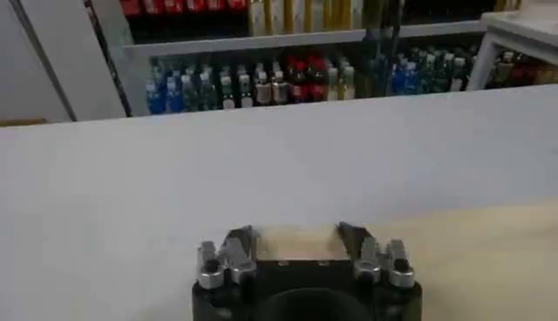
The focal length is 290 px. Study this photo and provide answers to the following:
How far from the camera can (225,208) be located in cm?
26.1

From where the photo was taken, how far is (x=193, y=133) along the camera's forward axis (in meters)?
0.373

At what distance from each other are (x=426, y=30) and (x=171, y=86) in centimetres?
101.5

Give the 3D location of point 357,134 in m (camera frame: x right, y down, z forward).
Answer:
(0.096, -0.037, 0.357)

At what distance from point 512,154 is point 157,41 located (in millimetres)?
1090

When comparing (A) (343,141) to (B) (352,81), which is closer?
(A) (343,141)

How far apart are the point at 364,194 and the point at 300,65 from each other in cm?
98.8

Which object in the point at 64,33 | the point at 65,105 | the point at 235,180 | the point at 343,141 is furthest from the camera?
the point at 65,105

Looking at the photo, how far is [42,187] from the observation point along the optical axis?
29.4 cm

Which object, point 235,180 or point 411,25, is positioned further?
point 411,25

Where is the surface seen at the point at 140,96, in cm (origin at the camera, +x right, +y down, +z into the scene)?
(-55.4, -27.1, 114.1)

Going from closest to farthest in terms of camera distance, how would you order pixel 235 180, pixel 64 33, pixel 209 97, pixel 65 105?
pixel 235 180 < pixel 209 97 < pixel 64 33 < pixel 65 105

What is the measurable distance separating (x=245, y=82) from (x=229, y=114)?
79.0 cm

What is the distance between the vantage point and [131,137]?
371 millimetres

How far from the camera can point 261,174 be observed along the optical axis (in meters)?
0.300

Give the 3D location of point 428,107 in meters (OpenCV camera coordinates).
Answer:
(0.212, -0.081, 0.408)

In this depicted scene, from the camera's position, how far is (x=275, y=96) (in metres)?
1.194

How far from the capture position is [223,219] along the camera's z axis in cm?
25.0

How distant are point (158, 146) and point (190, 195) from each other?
11.0 centimetres

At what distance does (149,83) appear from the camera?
1157 millimetres

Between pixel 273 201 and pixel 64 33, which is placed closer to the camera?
pixel 273 201

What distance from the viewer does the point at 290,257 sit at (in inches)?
8.49
